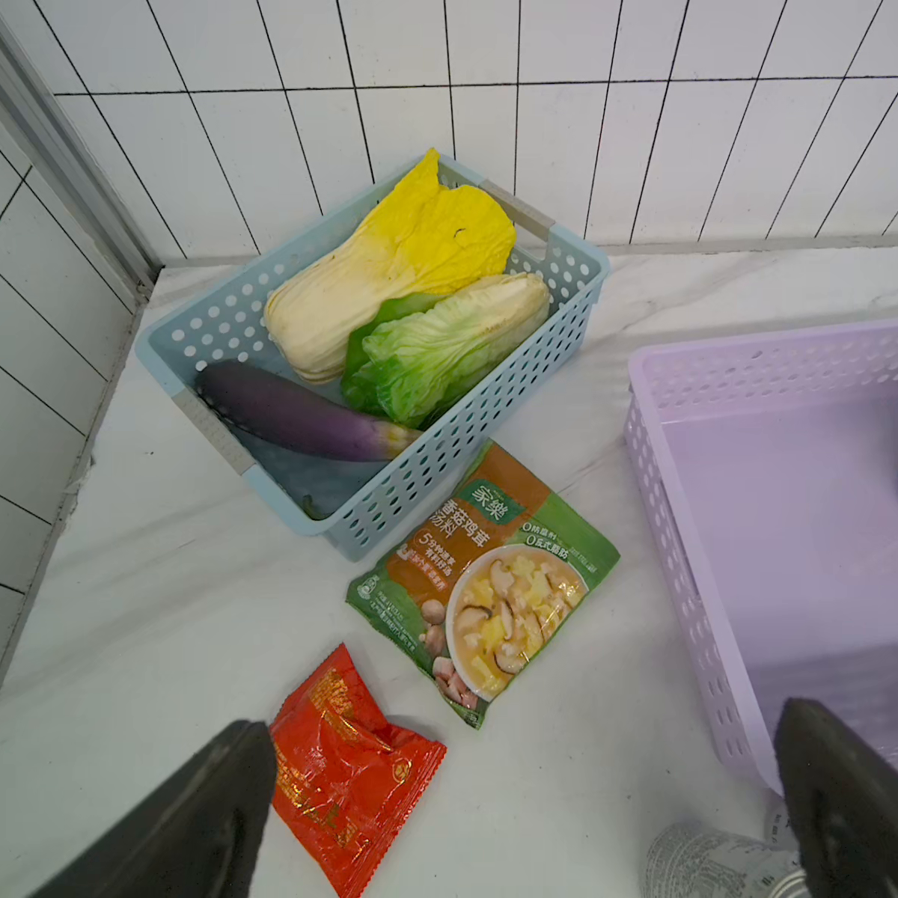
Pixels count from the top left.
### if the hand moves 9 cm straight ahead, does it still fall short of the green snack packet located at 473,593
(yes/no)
yes

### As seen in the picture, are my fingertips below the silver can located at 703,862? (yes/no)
no

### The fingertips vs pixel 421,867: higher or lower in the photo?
higher

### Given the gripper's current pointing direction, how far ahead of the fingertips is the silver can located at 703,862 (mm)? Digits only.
59

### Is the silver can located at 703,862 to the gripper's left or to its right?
right

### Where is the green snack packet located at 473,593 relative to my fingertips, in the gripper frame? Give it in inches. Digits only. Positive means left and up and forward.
[0.6, -5.7, 7.9]

